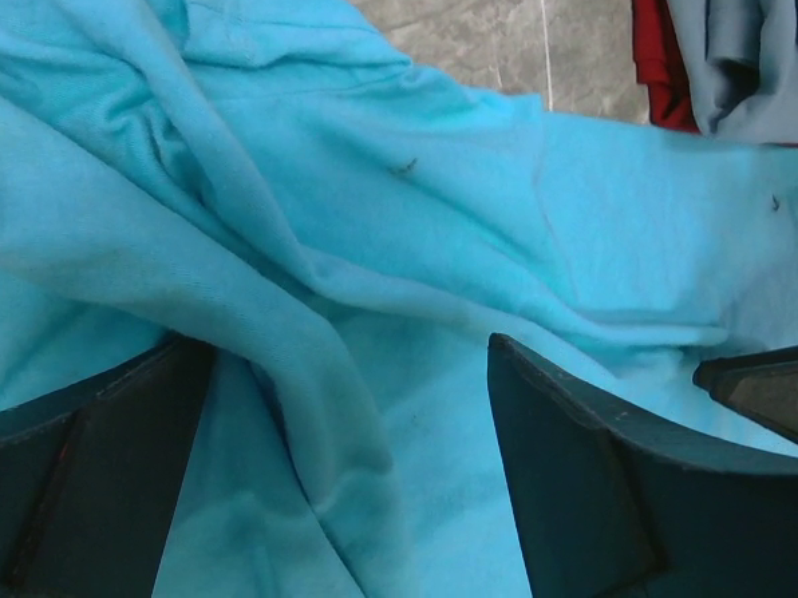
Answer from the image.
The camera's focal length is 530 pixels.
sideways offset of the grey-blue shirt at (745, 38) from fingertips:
right 17.8 centimetres
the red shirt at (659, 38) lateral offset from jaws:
right 15.0 centimetres
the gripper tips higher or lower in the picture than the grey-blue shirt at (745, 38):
lower
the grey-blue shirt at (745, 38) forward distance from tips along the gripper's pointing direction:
15.9 centimetres
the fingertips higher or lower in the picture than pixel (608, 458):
higher
